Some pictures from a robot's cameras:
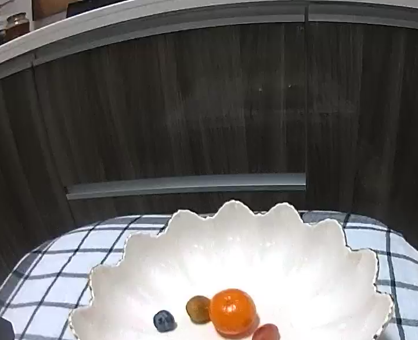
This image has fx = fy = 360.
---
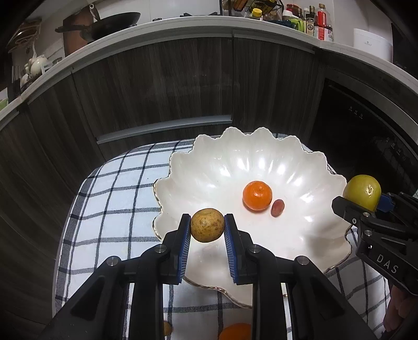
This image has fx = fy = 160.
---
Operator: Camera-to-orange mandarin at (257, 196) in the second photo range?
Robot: Close to 0.220 m.
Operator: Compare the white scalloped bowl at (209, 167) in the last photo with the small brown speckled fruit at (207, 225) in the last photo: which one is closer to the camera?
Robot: I'd say the small brown speckled fruit.
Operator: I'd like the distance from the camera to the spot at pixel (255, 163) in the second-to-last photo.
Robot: 0.734 m from the camera.
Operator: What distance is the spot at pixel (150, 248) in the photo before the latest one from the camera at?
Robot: 0.396 m or so.
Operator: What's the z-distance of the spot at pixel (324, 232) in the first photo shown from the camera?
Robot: Roughly 0.351 m.
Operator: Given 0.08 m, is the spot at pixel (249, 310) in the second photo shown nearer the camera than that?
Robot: No.
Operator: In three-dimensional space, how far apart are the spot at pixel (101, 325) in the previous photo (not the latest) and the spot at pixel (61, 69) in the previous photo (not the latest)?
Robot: ~0.603 m
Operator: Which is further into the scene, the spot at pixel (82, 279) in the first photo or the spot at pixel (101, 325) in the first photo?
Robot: The spot at pixel (82, 279) in the first photo is further away.
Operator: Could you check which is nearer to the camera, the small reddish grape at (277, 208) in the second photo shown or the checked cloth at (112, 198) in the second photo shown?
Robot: The small reddish grape.
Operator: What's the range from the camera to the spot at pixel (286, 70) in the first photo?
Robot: Approximately 0.640 m.
